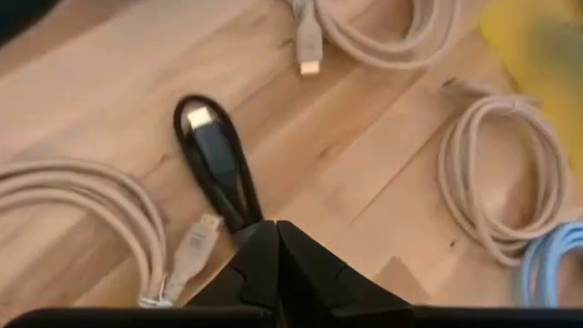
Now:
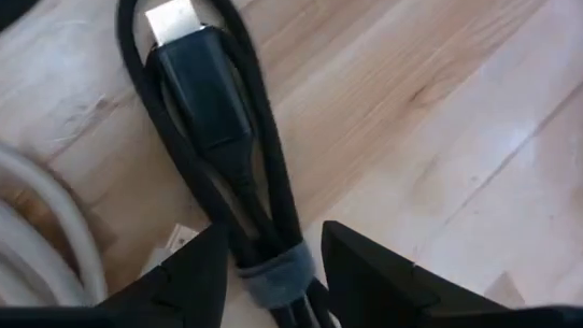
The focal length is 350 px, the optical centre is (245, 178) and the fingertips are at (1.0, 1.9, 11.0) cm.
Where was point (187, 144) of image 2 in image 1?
[206, 174]
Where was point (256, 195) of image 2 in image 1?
[239, 198]
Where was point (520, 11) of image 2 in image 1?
[376, 111]
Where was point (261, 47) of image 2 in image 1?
[239, 130]
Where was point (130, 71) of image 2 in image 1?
[179, 141]
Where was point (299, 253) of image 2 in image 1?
[261, 225]
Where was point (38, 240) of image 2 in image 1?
[141, 212]
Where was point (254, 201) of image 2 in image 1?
[238, 201]
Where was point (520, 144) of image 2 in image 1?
[388, 181]
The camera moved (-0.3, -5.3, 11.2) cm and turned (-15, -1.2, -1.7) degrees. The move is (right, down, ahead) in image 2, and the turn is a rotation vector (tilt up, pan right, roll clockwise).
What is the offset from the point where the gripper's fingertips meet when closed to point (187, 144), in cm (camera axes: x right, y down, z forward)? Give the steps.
Same point in image 1: (206, 174)
Lens distortion: small
With the camera's turn undone = (206, 174) rotated by (15, 1.2, 1.7) degrees = (214, 79)
Parallax in y = 79 - 144 = -65 px
Pixels from centre = 79 - 178 = -99 px
Depth = (focal length · move down - pixels from centre · move ahead) / parallax = (350 · (-5.3) - (-99) · 11.2) / (-65) = (-1855 - (-1108.8)) / (-65) = -746.2 / (-65) = 11.5 cm
Right of the camera = (x - centre x) · depth / focal length = (187 - 245) · 11.5 / 350 = -1.9 cm
Down from the camera = (y - centre y) · depth / focal length = (144 - 178) · 11.5 / 350 = -1.1 cm
From the fingertips = (right, down, depth) - fingertips = (-1.9, -1.1, 11.5) - (1.0, 1.9, 11.0) = (-2.9, -3.0, 0.5) cm
Would closing now pinch that exact spot? no
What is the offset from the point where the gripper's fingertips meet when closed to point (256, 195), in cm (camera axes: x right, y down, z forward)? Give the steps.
Same point in image 1: (239, 198)
Lens distortion: small
With the camera's turn undone = (239, 198) rotated by (15, 1.2, 1.7) degrees = (247, 105)
Parallax in y = 105 - 195 = -90 px
Pixels from centre = 105 - 178 = -73 px
Depth = (focal length · move down - pixels from centre · move ahead) / parallax = (350 · (-5.3) - (-73) · 11.2) / (-90) = (-1855 - (-817.6)) / (-90) = -1037.4 / (-90) = 11.5 cm
Right of the camera = (x - centre x) · depth / focal length = (256 - 245) · 11.5 / 350 = 0.4 cm
Down from the camera = (y - centre y) · depth / focal length = (195 - 178) · 11.5 / 350 = 0.6 cm
From the fingertips = (right, down, depth) - fingertips = (0.4, 0.6, 11.5) - (1.0, 1.9, 11.0) = (-0.6, -1.3, 0.5) cm
Would closing now pinch that exact spot? maybe
